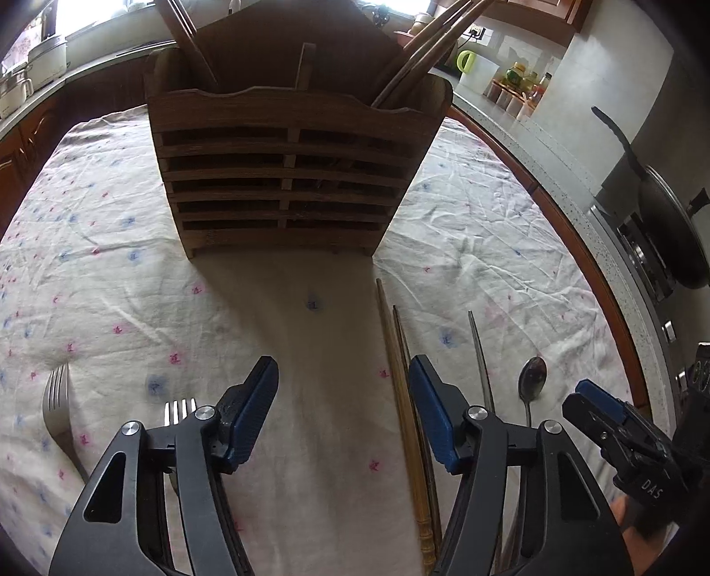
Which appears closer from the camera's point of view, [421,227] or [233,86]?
[233,86]

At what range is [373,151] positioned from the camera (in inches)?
5.13

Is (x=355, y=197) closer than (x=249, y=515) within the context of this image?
No

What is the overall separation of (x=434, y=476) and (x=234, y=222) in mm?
200

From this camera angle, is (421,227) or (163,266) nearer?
(163,266)

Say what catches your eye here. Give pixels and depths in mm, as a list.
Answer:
- worktop (111,275): 144 mm
- metal spoon (533,377): 167 mm
- slatted wooden utensil holder (289,177): 136 mm

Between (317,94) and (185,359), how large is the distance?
0.153 meters

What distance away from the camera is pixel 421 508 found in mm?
117

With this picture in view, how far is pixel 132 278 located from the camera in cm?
14.9

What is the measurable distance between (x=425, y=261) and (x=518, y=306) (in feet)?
0.351

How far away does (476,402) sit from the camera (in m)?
0.161

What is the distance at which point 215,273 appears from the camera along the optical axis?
6.63 inches

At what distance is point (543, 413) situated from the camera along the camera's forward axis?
6.52 inches

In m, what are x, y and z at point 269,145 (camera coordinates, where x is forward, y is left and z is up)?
(0.117, 0.035, 0.070)

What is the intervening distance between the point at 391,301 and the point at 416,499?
133mm

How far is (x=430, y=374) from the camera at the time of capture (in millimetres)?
100

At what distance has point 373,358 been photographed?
164 mm

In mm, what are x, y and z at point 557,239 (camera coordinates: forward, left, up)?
(320, -332, 79)
